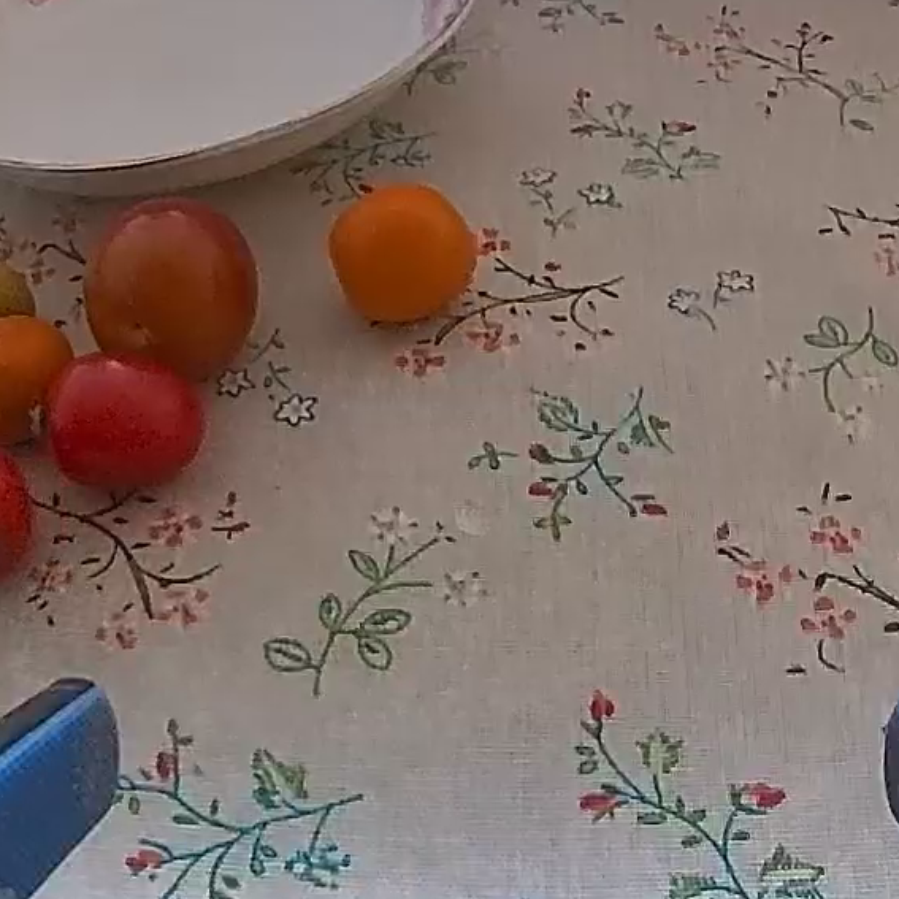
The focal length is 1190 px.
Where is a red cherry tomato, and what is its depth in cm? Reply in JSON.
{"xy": [116, 417], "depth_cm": 23.7}
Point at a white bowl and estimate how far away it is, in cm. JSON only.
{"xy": [195, 32], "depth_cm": 37.1}
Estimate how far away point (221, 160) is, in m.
0.283
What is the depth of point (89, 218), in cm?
31.3
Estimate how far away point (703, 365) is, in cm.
27.0
